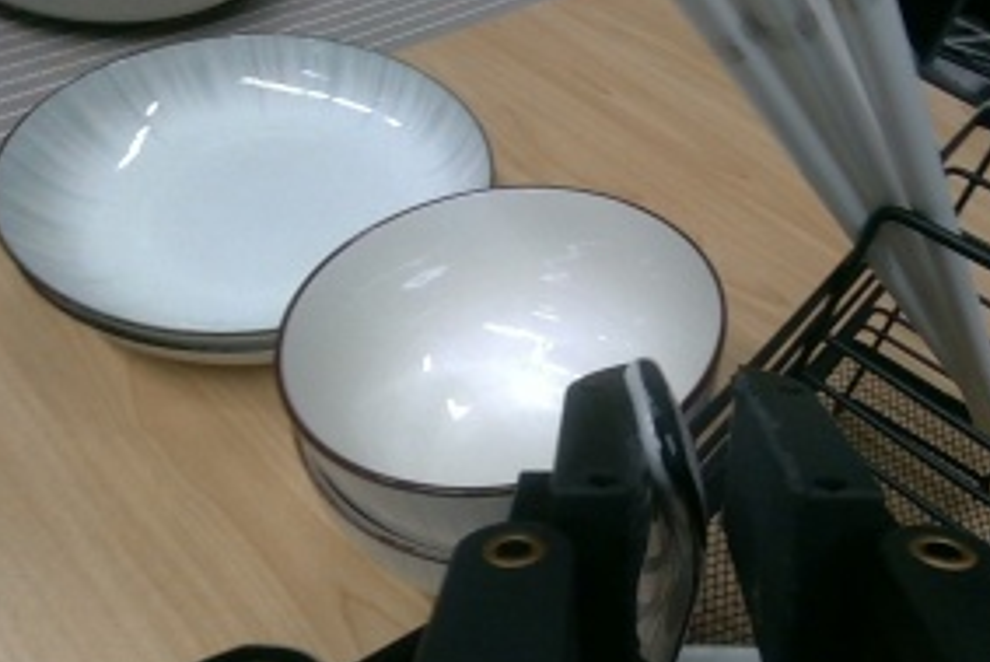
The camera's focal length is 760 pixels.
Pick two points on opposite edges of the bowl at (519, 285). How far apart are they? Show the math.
Real size ≈ 11.6 cm
Edge pixels: (308, 462), (671, 224)
Apparent size = √((671 − 308)² + (462 − 224)²) = 434 px
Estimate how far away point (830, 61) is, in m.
0.119
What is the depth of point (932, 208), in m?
0.147
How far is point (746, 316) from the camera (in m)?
0.339
